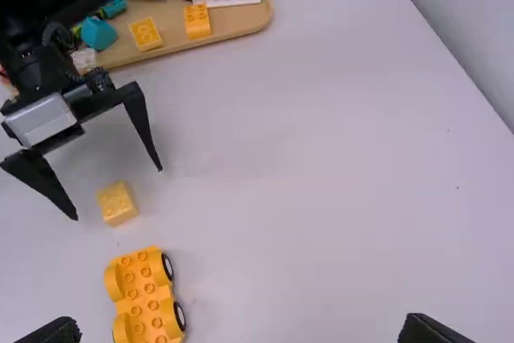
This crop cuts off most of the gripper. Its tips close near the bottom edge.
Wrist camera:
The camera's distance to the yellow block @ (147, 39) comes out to 0.437m.
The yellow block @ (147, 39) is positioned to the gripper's left.
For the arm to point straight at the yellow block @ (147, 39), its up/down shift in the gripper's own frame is 0.083m up.
